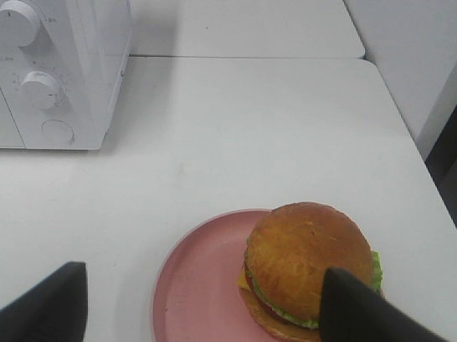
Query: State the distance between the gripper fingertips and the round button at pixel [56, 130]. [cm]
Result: 41.6
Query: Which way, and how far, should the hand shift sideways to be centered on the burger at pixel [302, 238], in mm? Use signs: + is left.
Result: -76
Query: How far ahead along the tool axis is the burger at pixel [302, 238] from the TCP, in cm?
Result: 18.5
